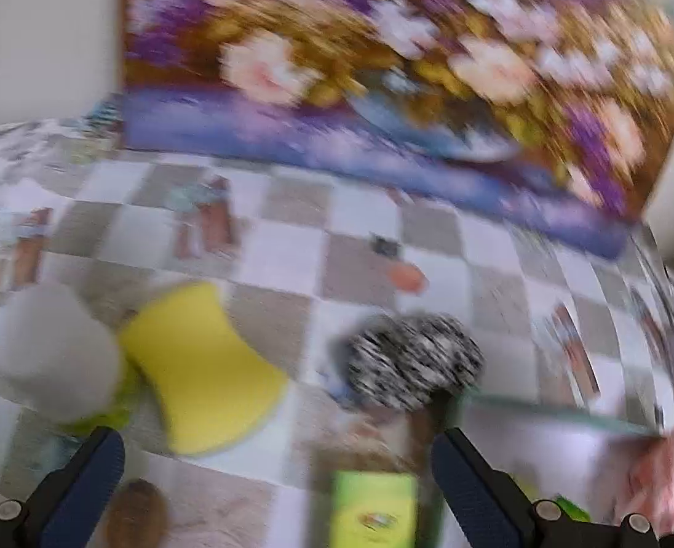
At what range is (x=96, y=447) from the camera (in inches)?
3.03

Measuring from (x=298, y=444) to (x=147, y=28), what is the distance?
380 mm

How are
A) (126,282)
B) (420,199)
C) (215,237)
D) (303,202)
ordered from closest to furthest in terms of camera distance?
(126,282) < (215,237) < (303,202) < (420,199)

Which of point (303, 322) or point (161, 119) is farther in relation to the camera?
point (161, 119)

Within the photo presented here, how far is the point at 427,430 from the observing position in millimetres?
226

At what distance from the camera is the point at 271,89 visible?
316 mm

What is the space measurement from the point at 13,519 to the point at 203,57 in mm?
363

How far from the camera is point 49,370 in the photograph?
0.111 meters

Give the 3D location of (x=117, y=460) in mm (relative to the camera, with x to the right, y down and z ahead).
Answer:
(-62, 53, 85)

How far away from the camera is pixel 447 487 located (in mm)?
94

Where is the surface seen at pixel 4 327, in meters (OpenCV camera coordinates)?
(-0.143, 0.019, 0.115)

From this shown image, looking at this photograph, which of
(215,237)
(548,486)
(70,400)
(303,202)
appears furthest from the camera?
(303,202)

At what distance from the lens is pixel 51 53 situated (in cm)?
32.8

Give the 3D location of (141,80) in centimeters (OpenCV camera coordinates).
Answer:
(-18.4, -20.3, 30.7)

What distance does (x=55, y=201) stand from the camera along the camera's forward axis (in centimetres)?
28.9

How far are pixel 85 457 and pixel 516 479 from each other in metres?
0.252

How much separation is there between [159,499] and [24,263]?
234 mm

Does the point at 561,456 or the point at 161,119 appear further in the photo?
the point at 161,119

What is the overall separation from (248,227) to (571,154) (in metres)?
0.328

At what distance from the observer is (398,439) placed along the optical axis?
0.721ft

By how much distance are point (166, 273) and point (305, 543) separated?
0.213 meters

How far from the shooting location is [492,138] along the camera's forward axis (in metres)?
0.325

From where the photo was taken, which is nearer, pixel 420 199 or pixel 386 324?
pixel 386 324
